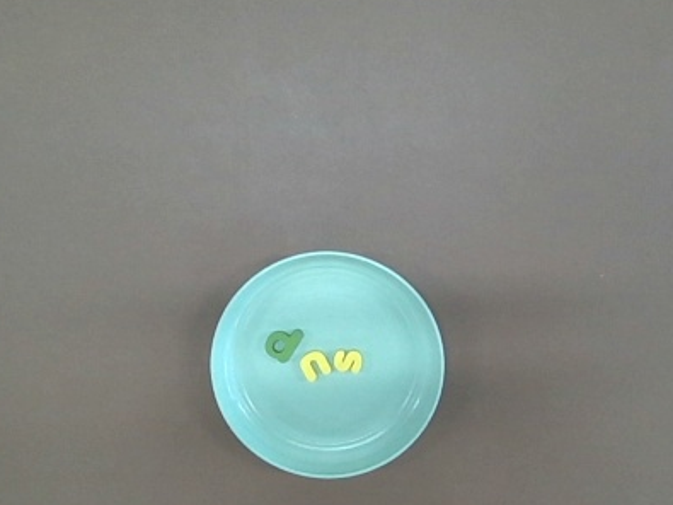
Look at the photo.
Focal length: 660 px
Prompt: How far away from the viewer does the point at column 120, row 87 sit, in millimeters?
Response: 561 millimeters

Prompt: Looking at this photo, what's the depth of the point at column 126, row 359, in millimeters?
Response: 581 millimeters

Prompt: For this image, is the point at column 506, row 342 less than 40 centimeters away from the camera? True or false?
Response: false

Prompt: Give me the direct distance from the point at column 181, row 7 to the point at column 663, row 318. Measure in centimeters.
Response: 48.8 centimeters

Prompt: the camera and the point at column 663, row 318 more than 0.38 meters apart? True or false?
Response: true

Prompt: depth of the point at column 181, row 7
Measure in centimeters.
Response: 55.5 centimeters

